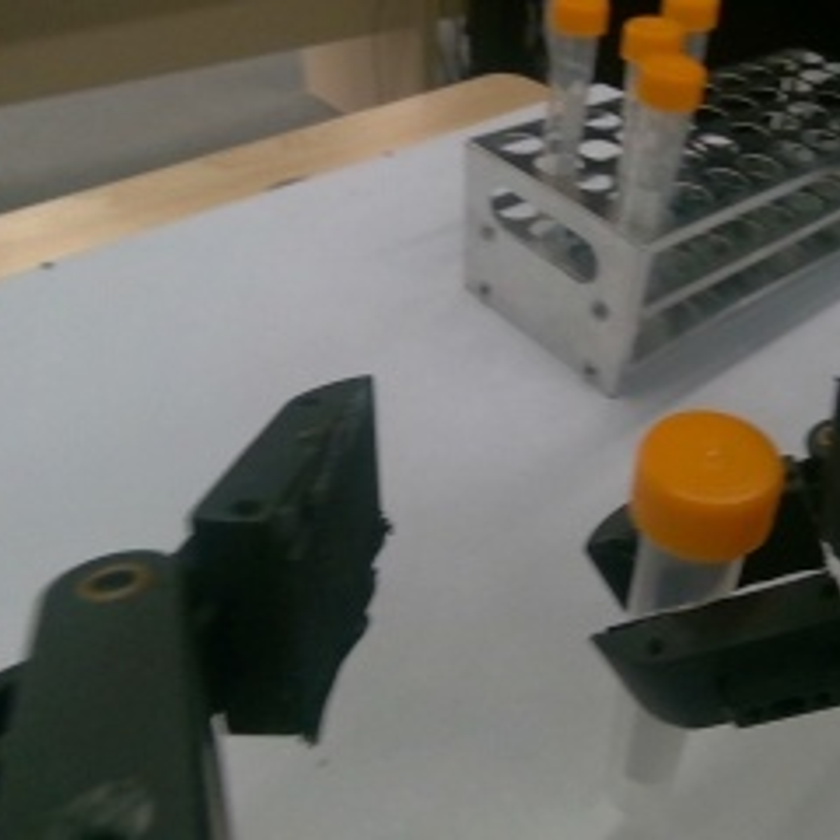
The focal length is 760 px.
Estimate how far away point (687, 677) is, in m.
0.119
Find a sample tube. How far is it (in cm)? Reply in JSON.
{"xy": [670, 75], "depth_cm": 23.7}
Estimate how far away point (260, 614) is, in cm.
7.5
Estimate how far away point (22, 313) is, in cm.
33.3
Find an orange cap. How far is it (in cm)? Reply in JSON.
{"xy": [708, 474], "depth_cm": 11.0}
